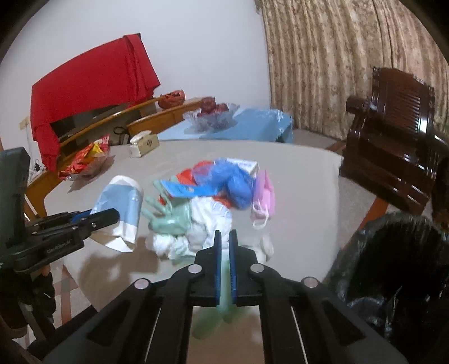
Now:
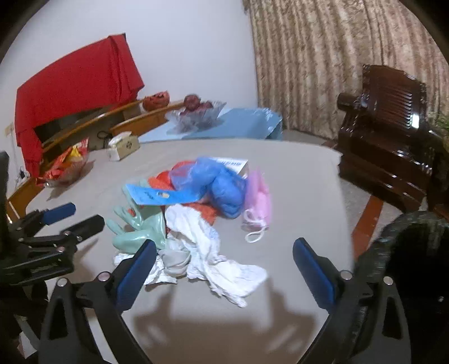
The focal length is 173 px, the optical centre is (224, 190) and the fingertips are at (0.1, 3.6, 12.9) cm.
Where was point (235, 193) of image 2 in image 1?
[246, 189]
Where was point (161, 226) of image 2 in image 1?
[187, 213]
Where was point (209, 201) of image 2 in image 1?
[225, 195]
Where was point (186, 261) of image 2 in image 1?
[206, 239]
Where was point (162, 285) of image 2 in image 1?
[188, 257]
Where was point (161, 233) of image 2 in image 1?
[187, 219]
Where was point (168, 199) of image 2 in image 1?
[194, 193]
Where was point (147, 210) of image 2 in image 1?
[177, 200]
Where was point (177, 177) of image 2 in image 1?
[199, 175]
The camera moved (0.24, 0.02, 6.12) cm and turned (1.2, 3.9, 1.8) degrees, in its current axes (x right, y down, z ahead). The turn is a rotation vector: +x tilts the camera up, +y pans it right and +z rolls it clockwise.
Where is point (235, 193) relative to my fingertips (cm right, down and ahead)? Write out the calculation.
Match in image 1: (246, 189)
Lens distortion: small
Without the rotation = (246, 189) rotated by (-1.2, -3.9, -1.8) degrees = (234, 192)
Disparity in x = 234 - 235 = -1 px, too small to triangulate
Depth: about 23.0 cm
Right of the camera = (x - centre x) * depth / focal length = (235 - 224) * 23.0 / 173 = 1.5 cm
Down from the camera = (y - centre y) * depth / focal length = (193 - 190) * 23.0 / 173 = 0.4 cm
From the fingertips = (right, down, depth) - fingertips = (1.5, 0.4, 23.0) - (0.1, 3.6, 12.9) = (1.4, -3.2, 10.1) cm
Is that point where the fingertips would close? no
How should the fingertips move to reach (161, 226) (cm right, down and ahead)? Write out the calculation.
Match in image 1: (187, 213)
Lens distortion: too large to triangulate
Depth: about 18.3 cm
Right of the camera: about -7.2 cm
Down from the camera: about 4.0 cm
From the fingertips = (right, down, depth) - fingertips = (-7.2, 4.0, 18.3) - (0.1, 3.6, 12.9) = (-7.3, 0.4, 5.4) cm
Is that point where the fingertips would close? no
